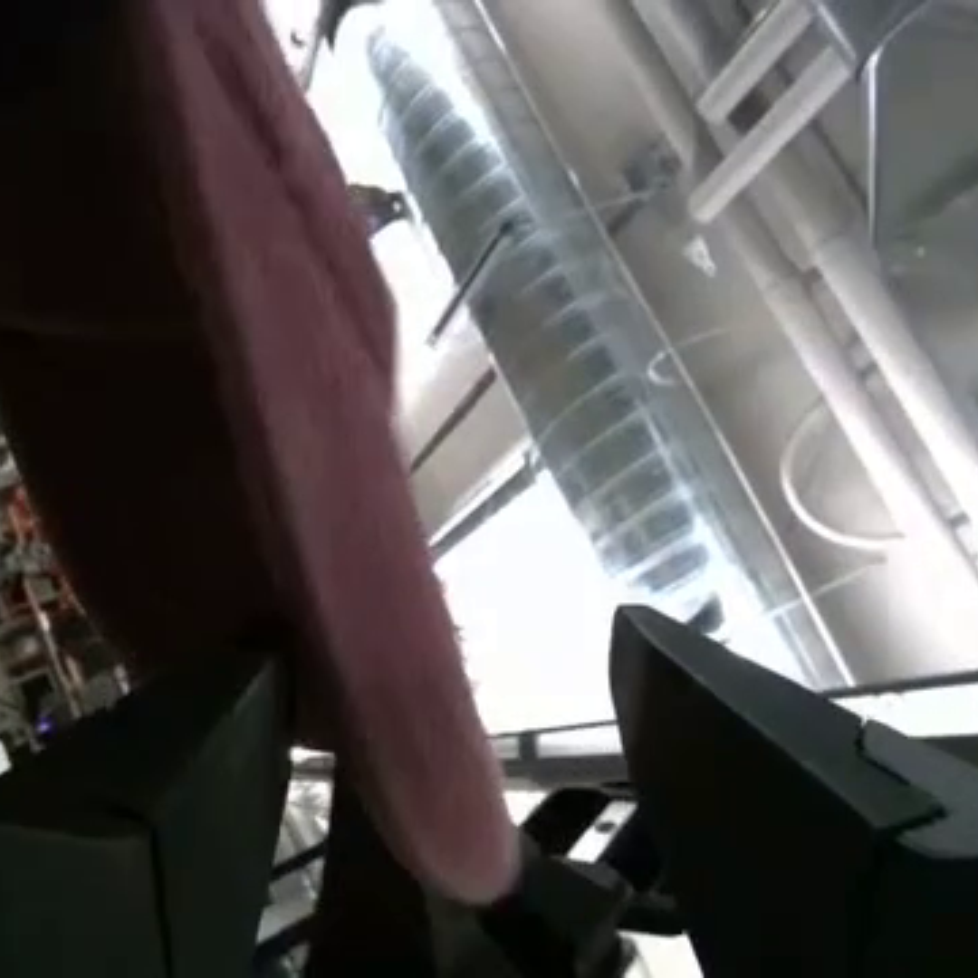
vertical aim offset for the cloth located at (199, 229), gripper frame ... 5 cm up
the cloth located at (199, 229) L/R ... left
